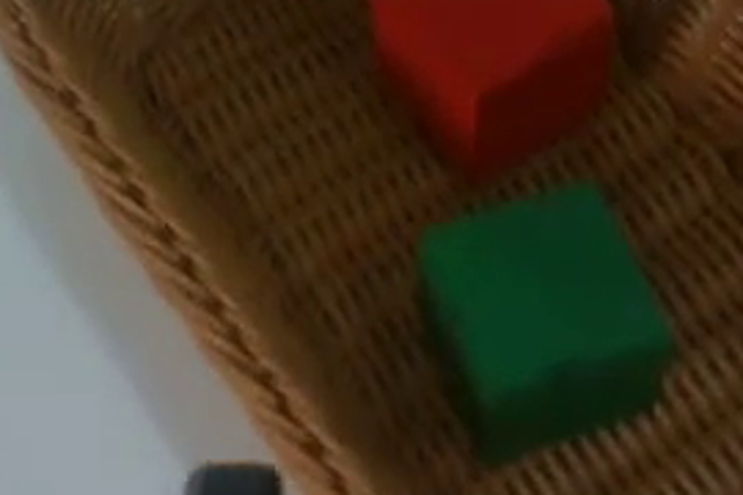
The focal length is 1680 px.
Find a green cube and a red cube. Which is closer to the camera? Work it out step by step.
Green cube: at (551, 325), depth ≈ 41.4 cm
Red cube: at (496, 31), depth ≈ 46.1 cm
Compare the depths: 41.4 < 46.1
Closer to the camera: green cube
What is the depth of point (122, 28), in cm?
52.4
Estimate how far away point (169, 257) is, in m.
0.435
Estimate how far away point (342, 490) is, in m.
0.397
